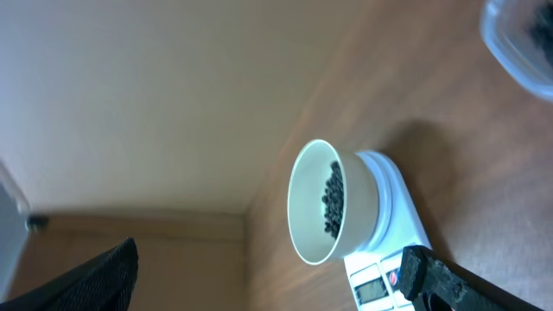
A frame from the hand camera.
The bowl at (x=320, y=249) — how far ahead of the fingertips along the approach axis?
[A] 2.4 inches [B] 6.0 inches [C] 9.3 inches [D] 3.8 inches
C
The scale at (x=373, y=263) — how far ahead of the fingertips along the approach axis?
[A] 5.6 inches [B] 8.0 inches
B
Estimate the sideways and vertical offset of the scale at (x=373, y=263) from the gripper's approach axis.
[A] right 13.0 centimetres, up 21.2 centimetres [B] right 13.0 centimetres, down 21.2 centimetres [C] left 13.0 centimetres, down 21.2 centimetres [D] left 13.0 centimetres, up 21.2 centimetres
B
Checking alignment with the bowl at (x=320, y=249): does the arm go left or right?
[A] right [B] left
A
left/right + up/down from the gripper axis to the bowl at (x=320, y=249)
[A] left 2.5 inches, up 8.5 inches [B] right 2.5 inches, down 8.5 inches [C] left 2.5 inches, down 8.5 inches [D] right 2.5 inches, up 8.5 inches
B
